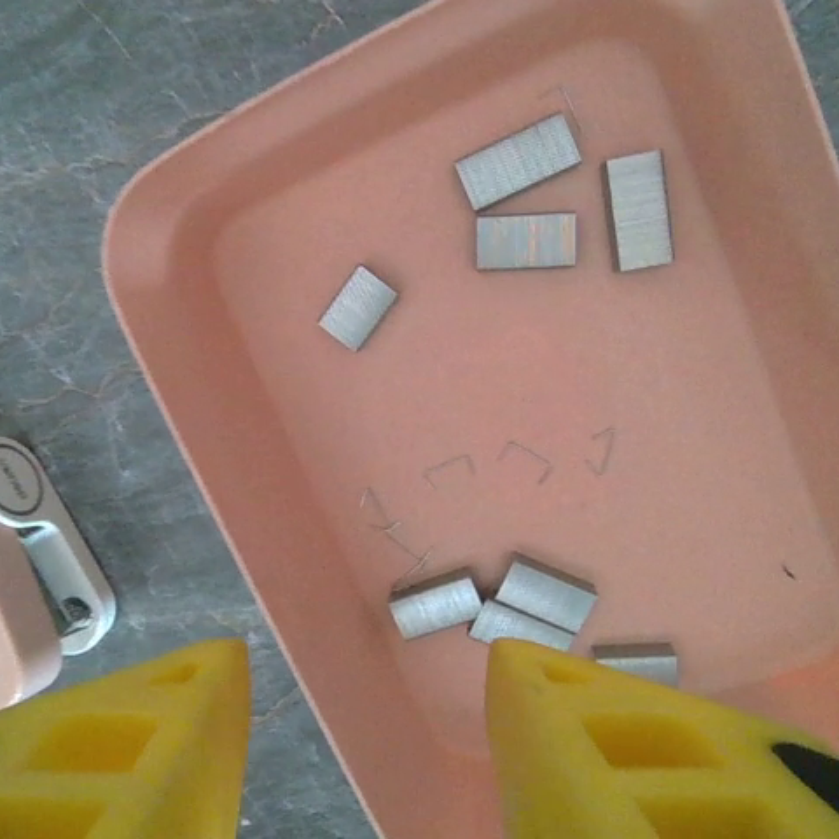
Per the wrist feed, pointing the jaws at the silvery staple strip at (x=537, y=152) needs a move up.
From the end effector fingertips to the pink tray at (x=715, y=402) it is 12cm.
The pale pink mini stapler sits 12cm from the gripper's fingertips.
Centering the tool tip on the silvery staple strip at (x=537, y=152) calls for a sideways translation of 4cm to the right.
